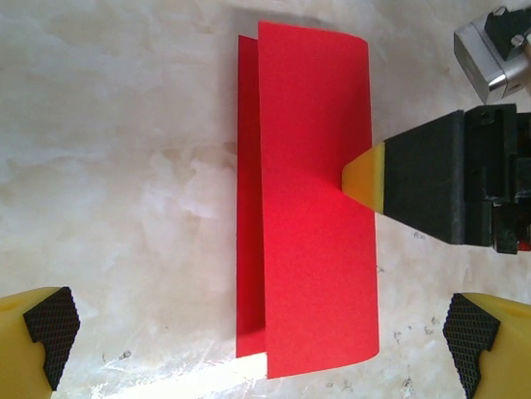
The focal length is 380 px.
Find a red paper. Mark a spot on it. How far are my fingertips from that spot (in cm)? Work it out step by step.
Where the fingertips would meet: at (261, 309), depth ≈ 9.4 cm
Red paper: at (315, 240), depth ≈ 21.6 cm
Ahead = object depth - fingertip depth = 21.6 - 9.4 = 12.2 cm
Right of the fingertips ≈ 3.2 cm
Down from the fingertips ≈ 0.5 cm
Straight-line distance = √(ahead² + right² + down²) = √(12.2² + 3.2² + 0.5²) = 12.6 cm
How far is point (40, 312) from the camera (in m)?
0.081
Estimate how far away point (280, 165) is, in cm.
21.2
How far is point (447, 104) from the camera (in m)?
0.340
